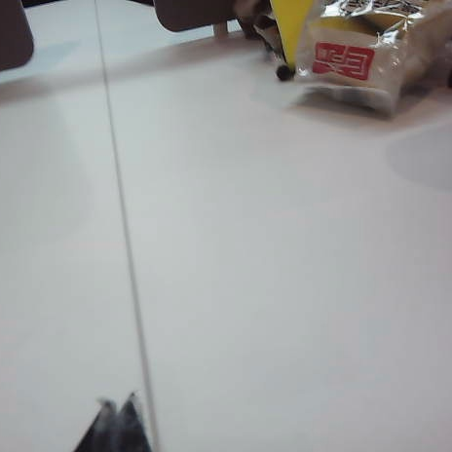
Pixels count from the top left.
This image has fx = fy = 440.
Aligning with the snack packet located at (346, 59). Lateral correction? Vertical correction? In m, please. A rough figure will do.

0.17 m to the right, then 0.00 m up

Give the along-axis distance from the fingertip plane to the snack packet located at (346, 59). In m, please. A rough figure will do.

~0.38 m

